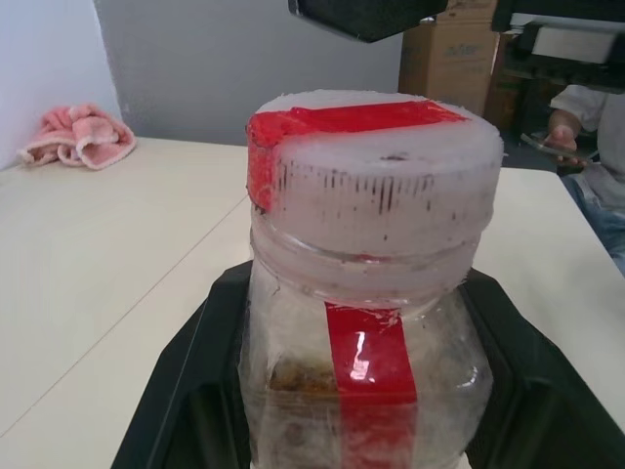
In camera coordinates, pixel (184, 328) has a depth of 7 cm.
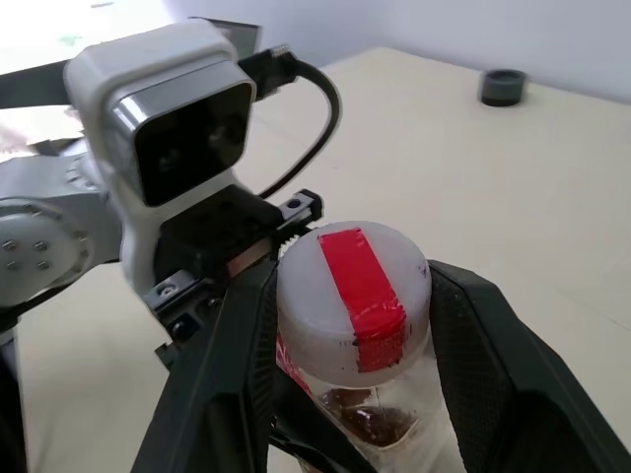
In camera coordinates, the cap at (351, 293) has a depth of 9 cm.
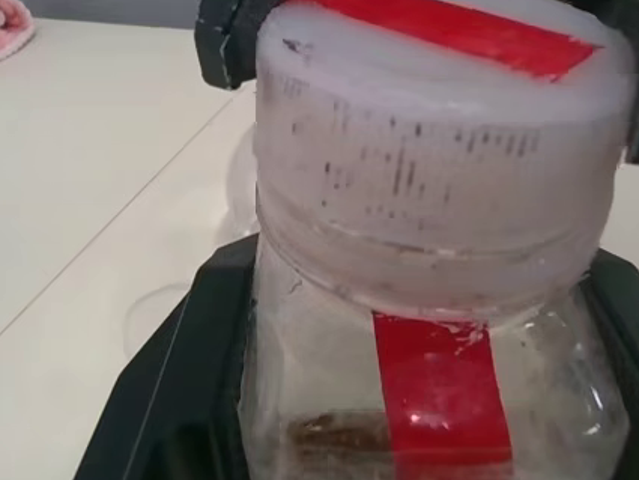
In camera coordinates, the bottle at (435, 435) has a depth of 6 cm.
